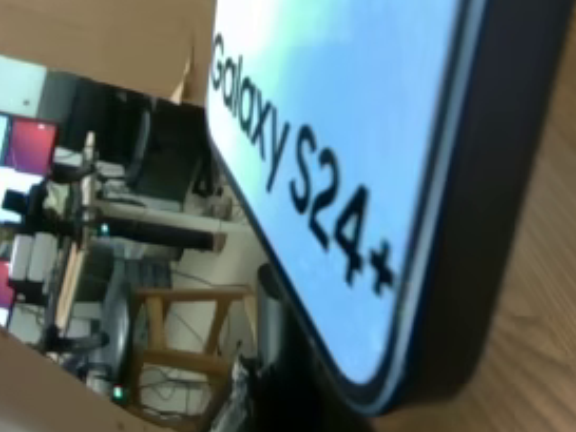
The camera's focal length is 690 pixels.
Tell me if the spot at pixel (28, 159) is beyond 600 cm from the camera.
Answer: no
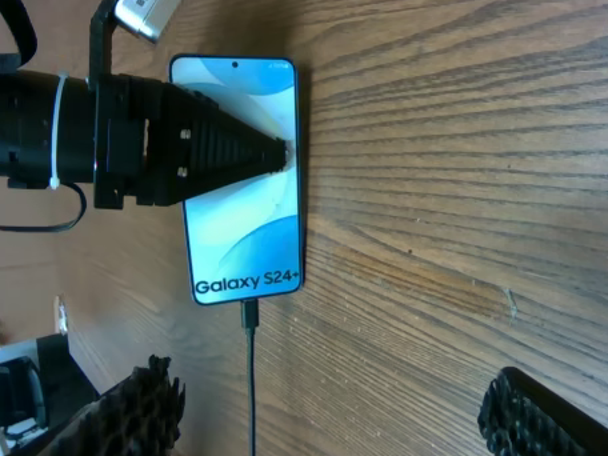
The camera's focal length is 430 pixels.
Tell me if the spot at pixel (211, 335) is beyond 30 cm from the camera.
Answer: yes
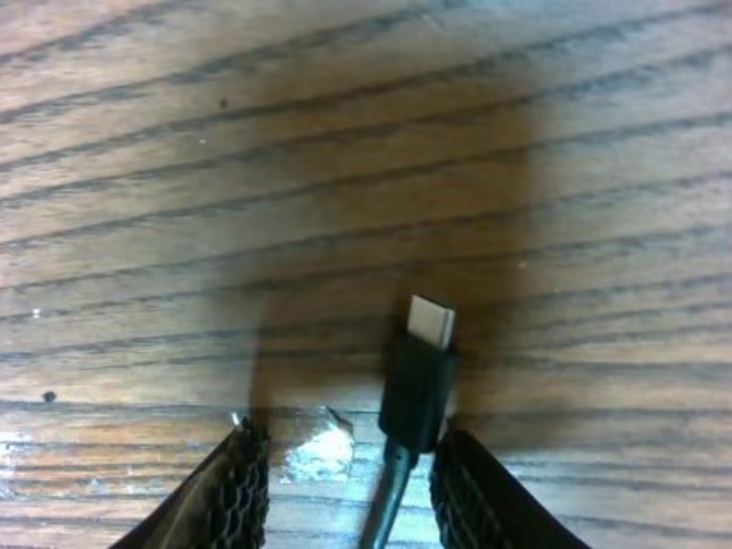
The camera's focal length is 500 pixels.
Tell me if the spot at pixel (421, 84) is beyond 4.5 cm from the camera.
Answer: yes
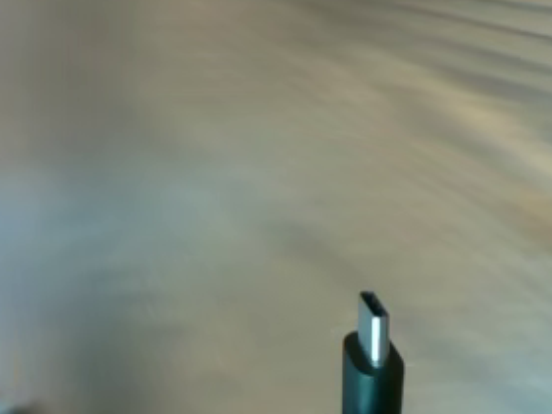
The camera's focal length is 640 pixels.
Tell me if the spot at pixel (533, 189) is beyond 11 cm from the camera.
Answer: yes
